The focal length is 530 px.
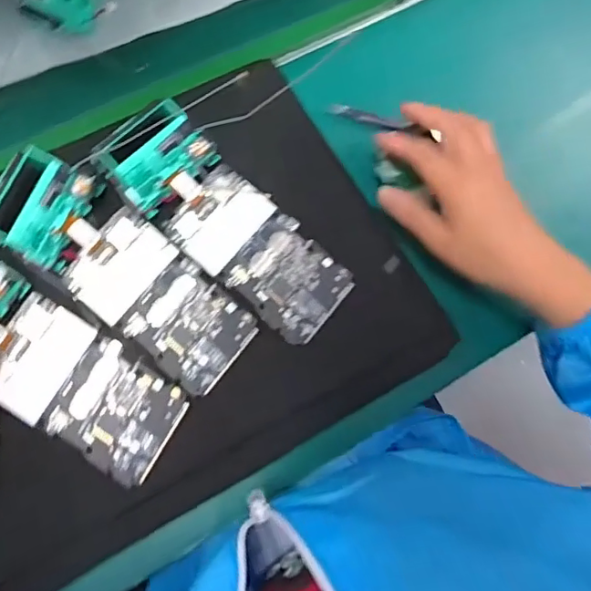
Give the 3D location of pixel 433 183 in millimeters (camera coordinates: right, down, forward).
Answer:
(95, -82, 383)

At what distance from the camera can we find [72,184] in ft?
1.096

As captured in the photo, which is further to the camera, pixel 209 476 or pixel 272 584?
pixel 209 476

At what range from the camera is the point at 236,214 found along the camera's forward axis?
0.377 m

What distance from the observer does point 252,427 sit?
1.205 feet

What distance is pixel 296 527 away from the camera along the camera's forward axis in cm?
26.7

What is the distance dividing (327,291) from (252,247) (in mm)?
62

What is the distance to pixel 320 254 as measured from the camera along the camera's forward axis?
38.4cm

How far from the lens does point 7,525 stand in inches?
12.87

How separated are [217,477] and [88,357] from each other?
0.119 m

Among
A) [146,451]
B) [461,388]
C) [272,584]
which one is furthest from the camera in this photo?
[461,388]

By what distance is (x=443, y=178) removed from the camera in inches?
14.93

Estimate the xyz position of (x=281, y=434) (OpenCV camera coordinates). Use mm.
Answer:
(-13, 91, 376)

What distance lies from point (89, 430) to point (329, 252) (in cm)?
20.4

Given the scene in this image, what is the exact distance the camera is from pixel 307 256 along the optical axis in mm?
382

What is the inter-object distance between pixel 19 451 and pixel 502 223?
0.353 meters

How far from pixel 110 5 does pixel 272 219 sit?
9.10 inches

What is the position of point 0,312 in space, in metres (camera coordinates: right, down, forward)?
(-0.196, 0.011, 0.329)

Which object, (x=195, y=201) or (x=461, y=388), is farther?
(x=461, y=388)

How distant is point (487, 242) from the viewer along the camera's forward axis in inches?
14.99

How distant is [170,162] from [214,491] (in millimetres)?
226

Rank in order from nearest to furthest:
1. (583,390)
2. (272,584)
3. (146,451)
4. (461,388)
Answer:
(272,584)
(146,451)
(583,390)
(461,388)

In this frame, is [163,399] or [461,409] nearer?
[163,399]
